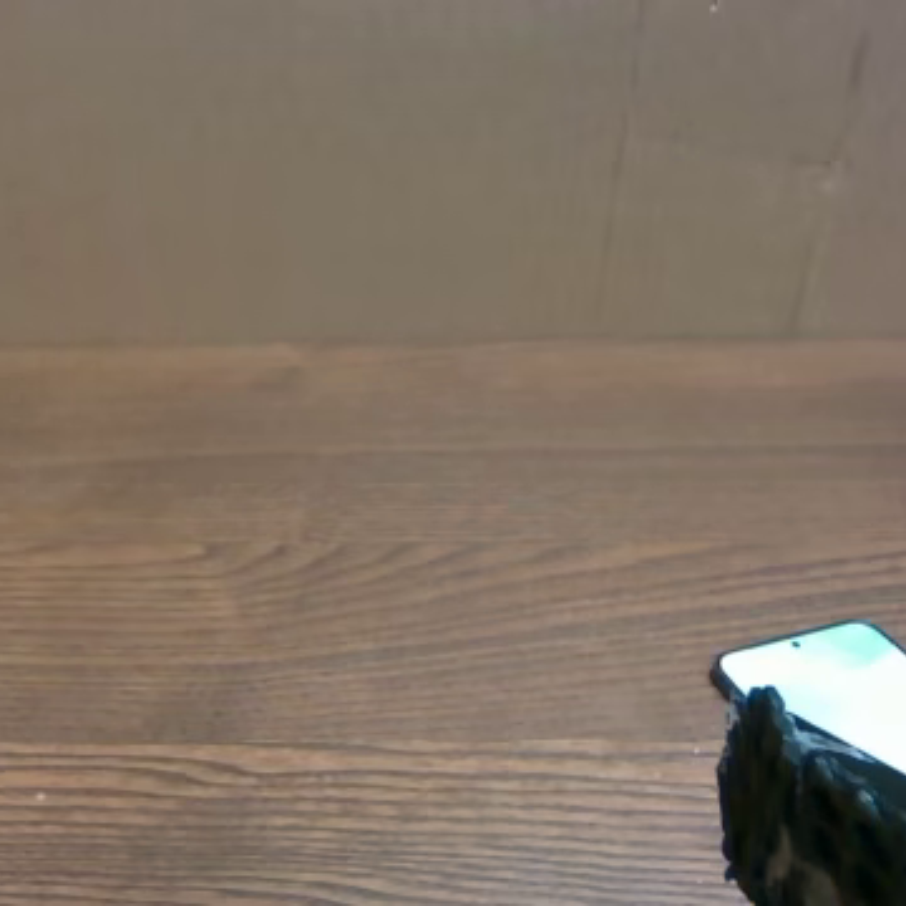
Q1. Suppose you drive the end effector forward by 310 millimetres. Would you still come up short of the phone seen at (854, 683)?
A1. no

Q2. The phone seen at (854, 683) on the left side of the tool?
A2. no

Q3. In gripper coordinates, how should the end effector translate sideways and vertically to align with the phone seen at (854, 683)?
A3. right: 190 millimetres / down: 139 millimetres

